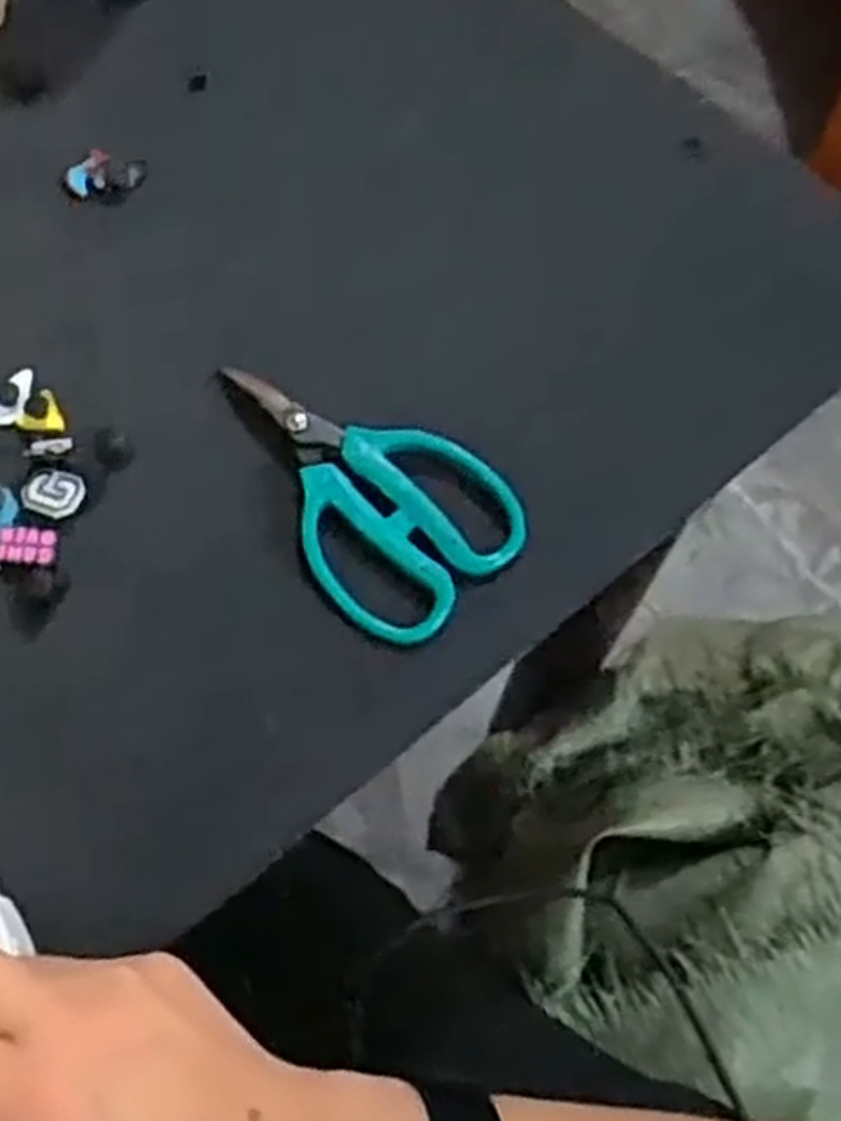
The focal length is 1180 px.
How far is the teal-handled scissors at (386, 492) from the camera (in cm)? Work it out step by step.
Edge pixels: (221, 368), (452, 613)
Real size across the line of sight: about 14.0 cm
Size in the image = sqrt((452 - 221)^2 + (613 - 368)^2) = 337 px
Distance = focal length * real size / size in the image = 1180 * 14.0 / 337 = 49.0 cm
